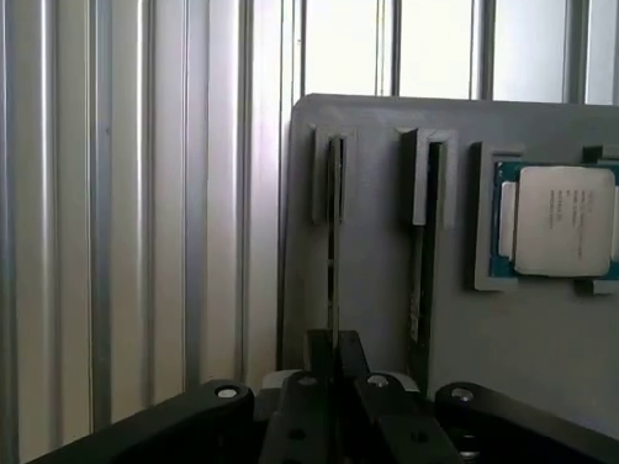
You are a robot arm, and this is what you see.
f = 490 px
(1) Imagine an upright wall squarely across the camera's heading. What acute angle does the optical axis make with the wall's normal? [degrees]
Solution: 84
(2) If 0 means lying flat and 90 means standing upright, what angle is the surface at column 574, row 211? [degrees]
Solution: 1
